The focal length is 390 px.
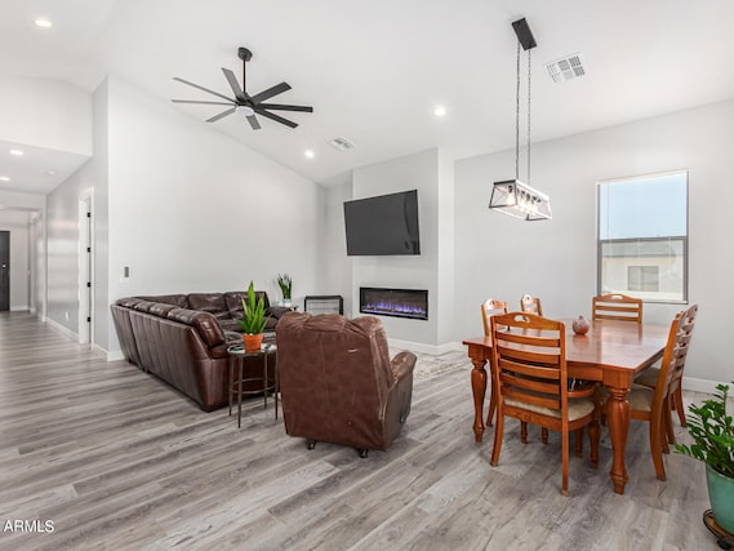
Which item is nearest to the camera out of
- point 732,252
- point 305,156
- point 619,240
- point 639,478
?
point 639,478

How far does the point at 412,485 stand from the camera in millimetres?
2314

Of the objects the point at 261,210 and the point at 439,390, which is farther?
the point at 261,210

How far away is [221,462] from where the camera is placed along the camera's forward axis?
262 centimetres

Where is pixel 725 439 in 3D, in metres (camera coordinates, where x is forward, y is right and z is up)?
(1.74, 1.65, -0.75)

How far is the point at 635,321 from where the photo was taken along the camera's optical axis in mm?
3955

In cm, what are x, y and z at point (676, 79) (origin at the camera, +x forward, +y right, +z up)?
(364, 298, 188)

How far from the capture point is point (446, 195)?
19.6 ft

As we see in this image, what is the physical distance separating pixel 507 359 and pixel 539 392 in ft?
0.98

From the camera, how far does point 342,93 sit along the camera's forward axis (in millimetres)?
4916

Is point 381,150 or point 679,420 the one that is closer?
point 679,420

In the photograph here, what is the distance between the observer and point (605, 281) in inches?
184

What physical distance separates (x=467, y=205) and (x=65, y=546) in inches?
220

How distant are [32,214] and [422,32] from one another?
38.8ft

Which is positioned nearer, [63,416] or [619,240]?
[63,416]

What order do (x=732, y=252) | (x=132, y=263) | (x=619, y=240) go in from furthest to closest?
(x=132, y=263) → (x=619, y=240) → (x=732, y=252)

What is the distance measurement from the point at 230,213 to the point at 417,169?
3355 mm

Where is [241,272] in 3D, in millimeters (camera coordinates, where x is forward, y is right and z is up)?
(7074, -2256, 48)

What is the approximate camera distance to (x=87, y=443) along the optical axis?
2931mm

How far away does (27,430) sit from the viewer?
3.16m

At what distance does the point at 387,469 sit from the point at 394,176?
4842 millimetres

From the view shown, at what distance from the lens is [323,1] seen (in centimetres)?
360

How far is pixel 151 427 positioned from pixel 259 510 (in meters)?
1.63
